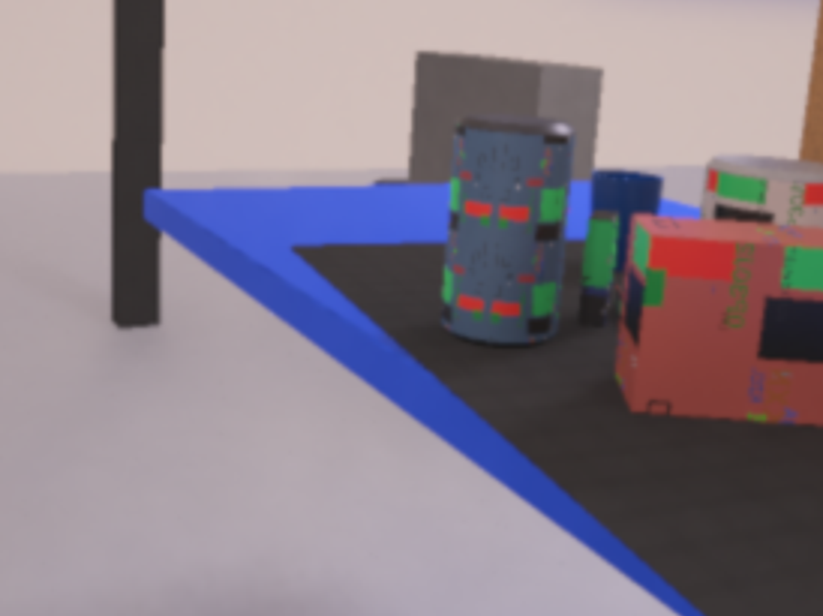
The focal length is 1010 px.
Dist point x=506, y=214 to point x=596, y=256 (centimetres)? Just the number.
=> 8.9
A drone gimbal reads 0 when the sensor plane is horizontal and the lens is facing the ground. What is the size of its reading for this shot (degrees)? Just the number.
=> 74
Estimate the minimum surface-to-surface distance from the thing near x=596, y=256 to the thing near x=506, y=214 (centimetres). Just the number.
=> 2.2
